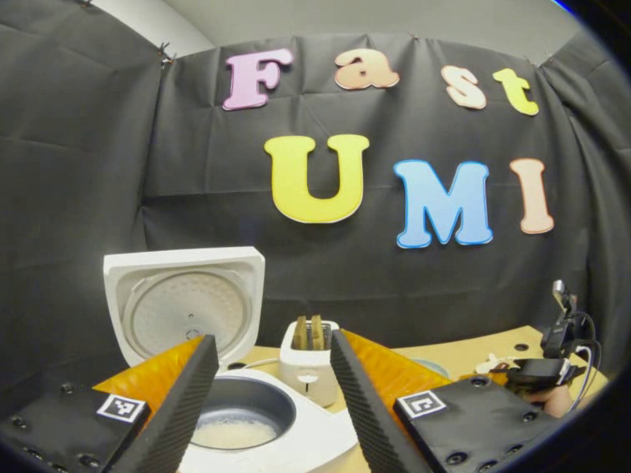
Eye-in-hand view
Could you estimate how far the surface at (469, 307) is from the camera? A rough figure will do.
81 centimetres.
For this image, determine the depth of the surface at (353, 114). A rough figure will do.
84 centimetres.
In the actual world, the surface at (374, 72) is how far from the surface at (353, 114)? A rough figure will do.
24 centimetres.
Distance of the surface at (336, 26) from the lens? A rough figure will do.
172 centimetres.
I'm wondering how far the surface at (469, 307) is from the surface at (265, 23). A rough figure will do.
281 centimetres.
Need depth of the surface at (374, 72) from the camera. A rough figure will do.
82 centimetres.
The surface at (353, 134): more than 30 centimetres from the lens or not? True or false?
True.
